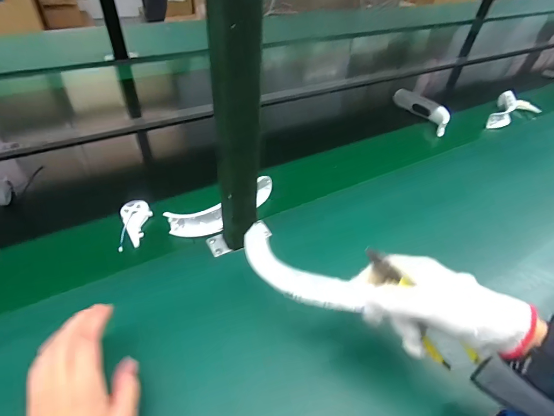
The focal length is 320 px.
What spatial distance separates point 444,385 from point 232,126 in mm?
416

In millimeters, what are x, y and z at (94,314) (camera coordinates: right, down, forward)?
(-183, 107, 321)

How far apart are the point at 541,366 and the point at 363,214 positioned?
1.479 ft

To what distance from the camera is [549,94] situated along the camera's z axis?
1.379 m

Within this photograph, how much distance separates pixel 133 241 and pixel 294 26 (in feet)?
7.043

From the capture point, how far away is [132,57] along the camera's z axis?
3.705 feet

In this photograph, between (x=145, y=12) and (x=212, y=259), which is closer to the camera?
(x=212, y=259)

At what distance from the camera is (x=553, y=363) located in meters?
0.283

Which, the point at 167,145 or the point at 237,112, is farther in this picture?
the point at 167,145

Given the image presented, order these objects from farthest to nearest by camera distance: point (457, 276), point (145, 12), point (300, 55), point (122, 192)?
point (300, 55), point (122, 192), point (145, 12), point (457, 276)

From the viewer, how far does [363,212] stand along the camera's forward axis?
2.339 feet

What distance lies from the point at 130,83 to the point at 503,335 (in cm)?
126.6

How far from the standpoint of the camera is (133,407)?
0.303 m

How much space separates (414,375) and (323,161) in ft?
1.728

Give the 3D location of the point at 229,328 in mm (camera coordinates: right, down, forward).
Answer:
(-62, 156, 414)

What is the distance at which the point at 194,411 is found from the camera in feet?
1.176

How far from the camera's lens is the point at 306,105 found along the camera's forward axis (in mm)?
2747

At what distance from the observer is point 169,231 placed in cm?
54.0

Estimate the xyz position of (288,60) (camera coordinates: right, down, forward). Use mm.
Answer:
(87, -1116, 2420)

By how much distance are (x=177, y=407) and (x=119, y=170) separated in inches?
44.09

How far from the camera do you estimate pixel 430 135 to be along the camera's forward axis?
33.05 inches

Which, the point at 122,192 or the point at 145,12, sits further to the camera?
the point at 122,192

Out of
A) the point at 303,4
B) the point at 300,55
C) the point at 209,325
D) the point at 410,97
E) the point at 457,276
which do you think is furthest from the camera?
the point at 300,55
